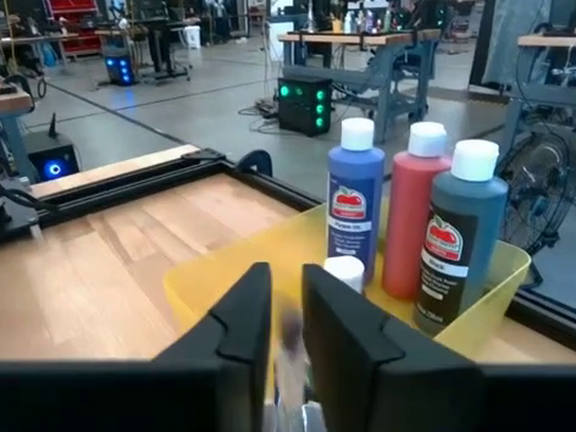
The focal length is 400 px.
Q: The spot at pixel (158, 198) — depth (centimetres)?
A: 60.8 centimetres
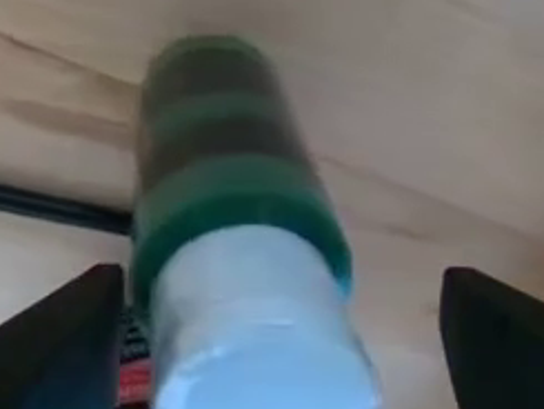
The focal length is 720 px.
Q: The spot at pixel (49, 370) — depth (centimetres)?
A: 7.1 centimetres
